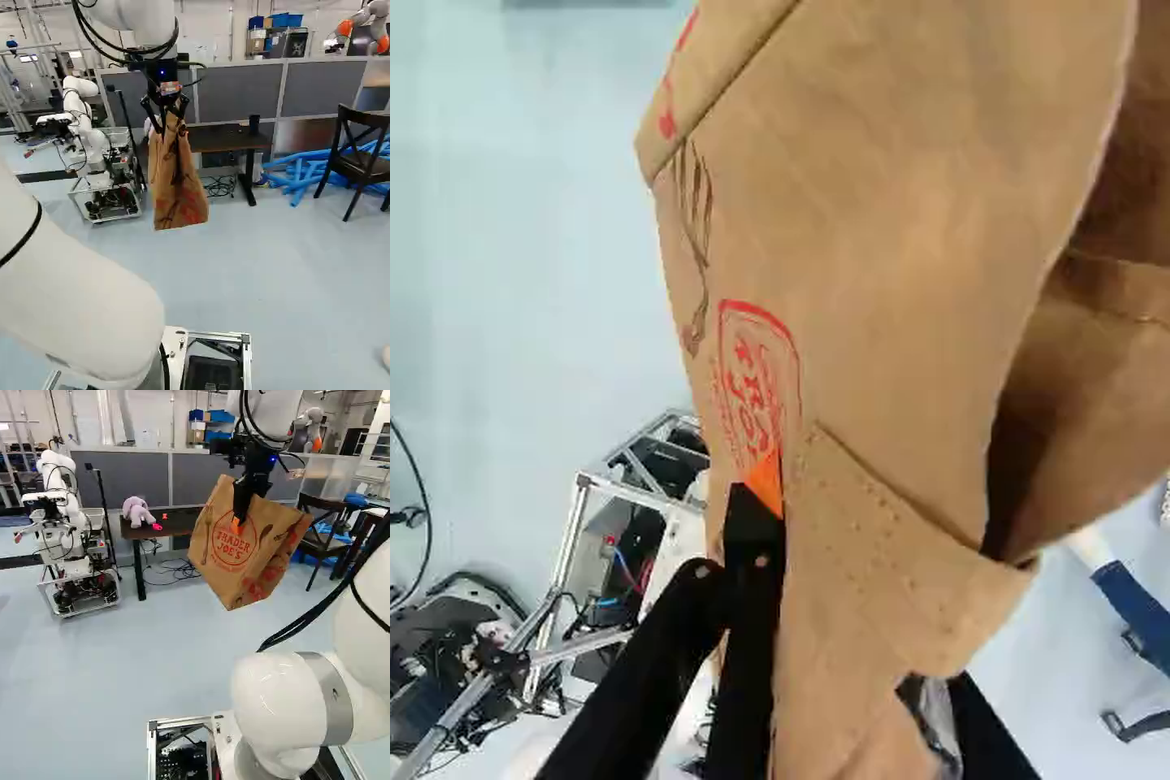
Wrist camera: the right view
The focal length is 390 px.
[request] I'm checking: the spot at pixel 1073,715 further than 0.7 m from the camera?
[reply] Yes.
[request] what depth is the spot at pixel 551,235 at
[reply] 1.16 m.
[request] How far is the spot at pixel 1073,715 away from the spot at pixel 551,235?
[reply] ~2.53 m
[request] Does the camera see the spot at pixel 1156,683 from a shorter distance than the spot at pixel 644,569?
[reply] No.
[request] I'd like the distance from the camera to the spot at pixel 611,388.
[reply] About 1.24 m from the camera.
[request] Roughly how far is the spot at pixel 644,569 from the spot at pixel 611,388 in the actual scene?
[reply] I get 0.64 m.
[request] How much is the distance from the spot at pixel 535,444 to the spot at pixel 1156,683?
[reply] Looks like 2.45 m.
